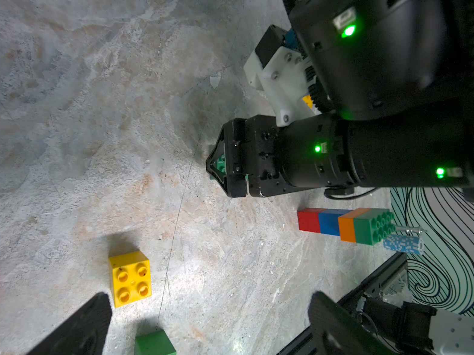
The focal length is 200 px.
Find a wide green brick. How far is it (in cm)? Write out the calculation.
Position in the image: (153, 347)
Edges: (135, 345), (172, 345)
Size in pixels = 172 - 135 = 37 px
Physical size ≈ 3.7 cm
Depth = focal length × physical size / size in pixels = 200 × 3.7 / 37 = 20.0 cm
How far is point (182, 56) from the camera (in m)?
0.258
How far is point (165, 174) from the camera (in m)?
0.240
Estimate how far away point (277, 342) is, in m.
0.324
